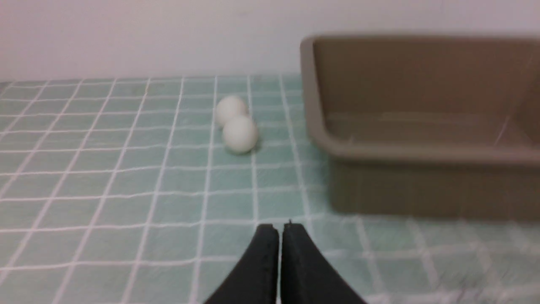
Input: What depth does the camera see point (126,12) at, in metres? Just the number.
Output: 0.503
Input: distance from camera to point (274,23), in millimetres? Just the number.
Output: 519
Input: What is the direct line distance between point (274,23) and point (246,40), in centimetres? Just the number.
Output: 4.6
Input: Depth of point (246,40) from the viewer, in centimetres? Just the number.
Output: 53.7
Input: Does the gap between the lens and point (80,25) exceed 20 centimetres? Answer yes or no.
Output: Yes.
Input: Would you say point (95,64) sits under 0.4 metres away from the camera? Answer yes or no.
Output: No.
